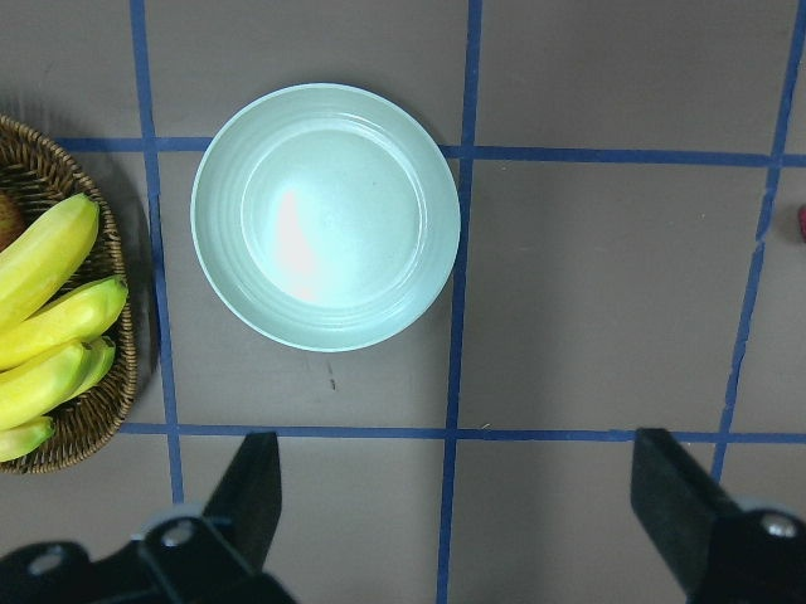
Side of the plate at (325, 201) with respect to the end effector: left or right? Return JSON. -> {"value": "left"}
How far in front of the tool tip does the plate at (325, 201) sit along the gripper's pointing direction, ignoring sideways offset in cm? Return JSON. -> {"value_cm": 30.3}
Up-down offset from the TCP line to the plate at (325, 201), per the wrist camera in cm? Return JSON. Use signs: + is up. -> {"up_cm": 5.2}
